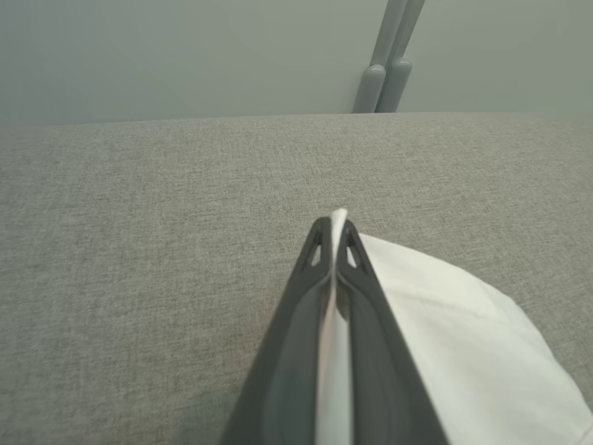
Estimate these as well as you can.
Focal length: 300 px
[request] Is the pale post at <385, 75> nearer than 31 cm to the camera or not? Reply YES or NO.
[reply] NO
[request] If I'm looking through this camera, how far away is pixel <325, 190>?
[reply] 17.0 cm
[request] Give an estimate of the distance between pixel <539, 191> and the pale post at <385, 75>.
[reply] 39.4 cm
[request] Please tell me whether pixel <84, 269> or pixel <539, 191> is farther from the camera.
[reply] Pixel <539, 191>
